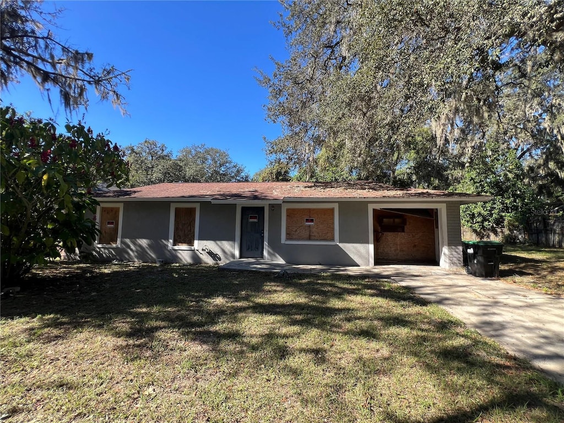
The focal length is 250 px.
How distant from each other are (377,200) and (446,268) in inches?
117

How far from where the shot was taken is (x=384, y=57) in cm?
639

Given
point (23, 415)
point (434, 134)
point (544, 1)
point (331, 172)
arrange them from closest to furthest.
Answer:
point (23, 415) → point (544, 1) → point (434, 134) → point (331, 172)

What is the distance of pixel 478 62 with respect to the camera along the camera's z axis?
526 centimetres

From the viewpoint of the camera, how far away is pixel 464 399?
2145 mm

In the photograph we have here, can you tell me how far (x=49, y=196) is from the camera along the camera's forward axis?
446 cm

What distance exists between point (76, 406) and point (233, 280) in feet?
14.0

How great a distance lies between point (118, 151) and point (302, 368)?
5320 mm

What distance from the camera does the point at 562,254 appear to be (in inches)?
413

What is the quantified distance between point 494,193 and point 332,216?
12.0 metres

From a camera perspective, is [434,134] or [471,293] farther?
[434,134]

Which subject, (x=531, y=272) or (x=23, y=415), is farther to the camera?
(x=531, y=272)

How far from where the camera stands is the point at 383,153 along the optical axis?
12508 millimetres

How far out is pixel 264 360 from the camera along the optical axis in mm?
2670

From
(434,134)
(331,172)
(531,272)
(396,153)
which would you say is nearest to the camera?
(531,272)

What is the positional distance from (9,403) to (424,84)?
27.8 ft

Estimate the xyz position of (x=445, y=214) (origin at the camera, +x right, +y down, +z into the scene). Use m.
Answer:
(5.10, 0.09, 7.93)

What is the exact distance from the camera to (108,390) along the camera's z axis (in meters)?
2.22

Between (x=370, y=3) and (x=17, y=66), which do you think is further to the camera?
(x=17, y=66)

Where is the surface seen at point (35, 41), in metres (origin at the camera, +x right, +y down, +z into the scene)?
(-7.15, -4.93, 7.36)

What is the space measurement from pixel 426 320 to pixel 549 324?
1720mm

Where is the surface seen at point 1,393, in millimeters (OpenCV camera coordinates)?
(-2392, 1555, 2168)

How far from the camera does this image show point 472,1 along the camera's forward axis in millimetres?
4938
